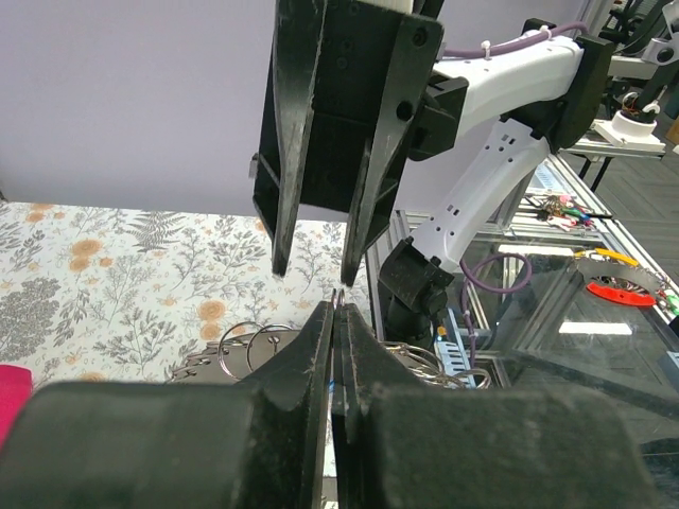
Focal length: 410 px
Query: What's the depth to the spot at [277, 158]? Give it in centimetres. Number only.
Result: 21
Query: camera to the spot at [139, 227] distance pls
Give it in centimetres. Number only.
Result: 74
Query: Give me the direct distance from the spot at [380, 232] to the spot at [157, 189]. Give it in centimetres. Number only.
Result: 72
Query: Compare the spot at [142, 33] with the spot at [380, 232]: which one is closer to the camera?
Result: spot at [380, 232]
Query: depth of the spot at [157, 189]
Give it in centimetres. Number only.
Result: 81
